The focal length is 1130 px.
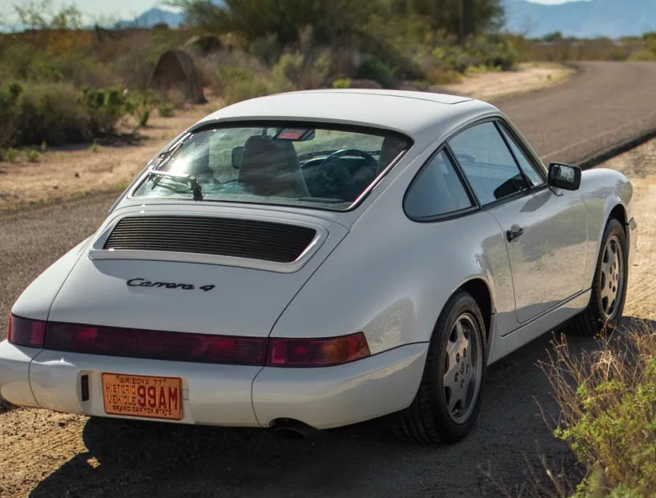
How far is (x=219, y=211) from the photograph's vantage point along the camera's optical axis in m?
4.98

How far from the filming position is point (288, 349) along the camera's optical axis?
4.31 metres

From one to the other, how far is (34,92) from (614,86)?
18.1 m

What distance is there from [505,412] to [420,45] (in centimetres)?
4130

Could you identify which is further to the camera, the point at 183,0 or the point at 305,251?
the point at 183,0

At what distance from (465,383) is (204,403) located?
1.41 meters

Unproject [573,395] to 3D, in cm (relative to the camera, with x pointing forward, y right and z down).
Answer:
(542, 117, 70)

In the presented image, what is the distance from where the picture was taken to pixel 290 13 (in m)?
35.2

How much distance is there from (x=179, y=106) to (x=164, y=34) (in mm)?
13038

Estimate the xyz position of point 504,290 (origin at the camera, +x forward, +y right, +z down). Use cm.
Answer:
(550, 85, 20)

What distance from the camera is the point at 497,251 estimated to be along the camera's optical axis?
214 inches

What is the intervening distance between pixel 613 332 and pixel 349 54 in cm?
2674

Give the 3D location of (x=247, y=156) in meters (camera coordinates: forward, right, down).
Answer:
(5.41, -0.38, -0.44)

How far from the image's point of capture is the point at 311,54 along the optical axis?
1275 inches

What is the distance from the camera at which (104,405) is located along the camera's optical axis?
450cm

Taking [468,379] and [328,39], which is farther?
[328,39]

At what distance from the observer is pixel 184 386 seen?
435 centimetres

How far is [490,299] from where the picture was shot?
5.36 meters

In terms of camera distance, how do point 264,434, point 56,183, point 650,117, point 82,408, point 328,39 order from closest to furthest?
point 82,408, point 264,434, point 56,183, point 650,117, point 328,39

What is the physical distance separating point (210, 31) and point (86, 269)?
3296cm

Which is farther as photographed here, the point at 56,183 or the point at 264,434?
the point at 56,183

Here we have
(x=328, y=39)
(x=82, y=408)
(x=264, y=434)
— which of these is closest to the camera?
(x=82, y=408)

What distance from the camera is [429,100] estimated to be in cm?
600
